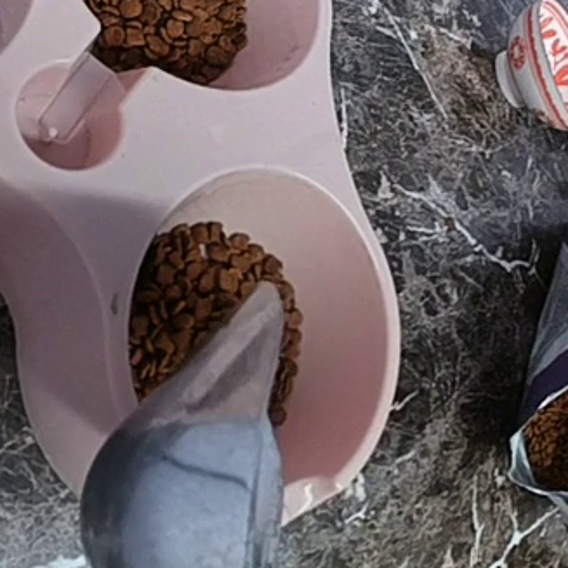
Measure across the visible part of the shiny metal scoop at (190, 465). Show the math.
True size ≈ 3.2 cm
Edges: (94, 465), (280, 465)
Size in the image = 280 - 94 = 186 px
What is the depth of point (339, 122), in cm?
30.7
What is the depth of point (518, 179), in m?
0.436
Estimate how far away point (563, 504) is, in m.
0.375
